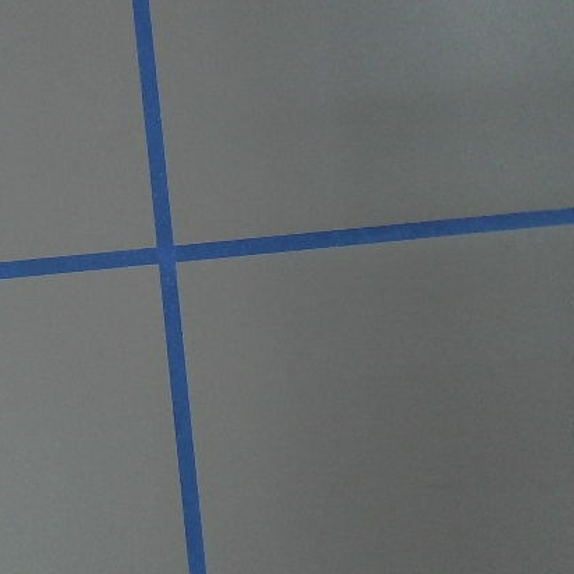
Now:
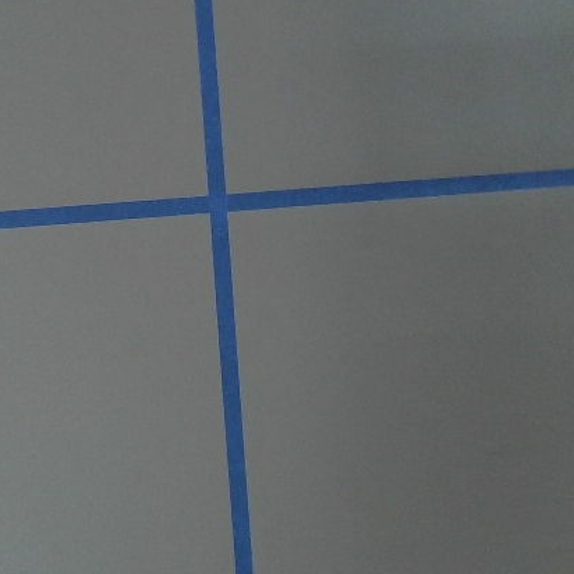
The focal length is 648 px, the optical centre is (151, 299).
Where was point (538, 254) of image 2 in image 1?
[470, 295]
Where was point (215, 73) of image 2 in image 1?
[160, 131]
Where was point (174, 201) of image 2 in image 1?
[125, 253]
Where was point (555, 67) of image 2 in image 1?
[479, 120]
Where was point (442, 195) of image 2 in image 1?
[377, 242]
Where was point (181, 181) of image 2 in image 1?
[131, 234]
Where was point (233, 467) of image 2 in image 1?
[187, 507]
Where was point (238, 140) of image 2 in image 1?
[184, 193]
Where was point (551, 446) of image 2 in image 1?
[488, 478]
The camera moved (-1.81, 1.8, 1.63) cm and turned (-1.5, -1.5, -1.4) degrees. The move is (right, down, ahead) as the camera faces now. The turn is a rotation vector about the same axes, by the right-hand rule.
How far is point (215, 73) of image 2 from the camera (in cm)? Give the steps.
In image 1: (160, 131)
Lens distortion: small
Without the rotation = (160, 131) rotated by (1.5, 1.5, 1.4) degrees = (181, 113)
Parallax in y = 113 - 73 = 40 px
Pixels from centre = 113 - 299 = -186 px
Depth = (focal length * move down - pixels from centre * move ahead) / parallax = (648 * 1.8 - (-186) * 1.63) / 40 = (1166.4 - (-303.18)) / 40 = 1469.58 / 40 = 36.7 cm
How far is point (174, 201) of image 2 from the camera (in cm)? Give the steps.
In image 1: (125, 253)
Lens distortion: small
Without the rotation = (125, 253) rotated by (1.5, 1.5, 1.4) degrees = (143, 236)
Parallax in y = 236 - 201 = 35 px
Pixels from centre = 236 - 299 = -63 px
Depth = (focal length * move down - pixels from centre * move ahead) / parallax = (648 * 1.8 - (-63) * 1.63) / 35 = (1166.4 - (-102.69)) / 35 = 1269.09 / 35 = 36.3 cm
